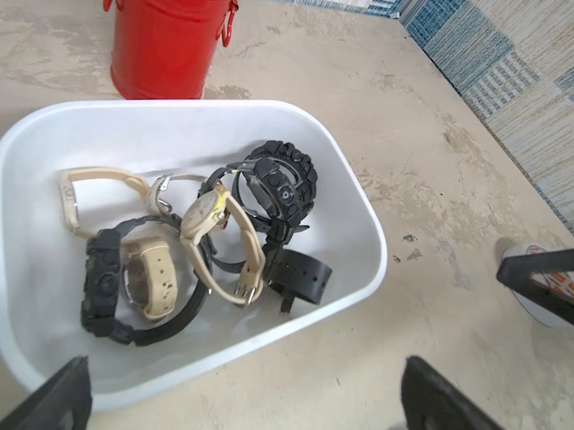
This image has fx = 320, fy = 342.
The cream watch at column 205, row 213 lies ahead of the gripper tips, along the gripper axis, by 10.3 cm.
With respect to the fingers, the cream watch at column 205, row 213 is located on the left.
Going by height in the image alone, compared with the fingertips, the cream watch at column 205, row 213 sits higher.
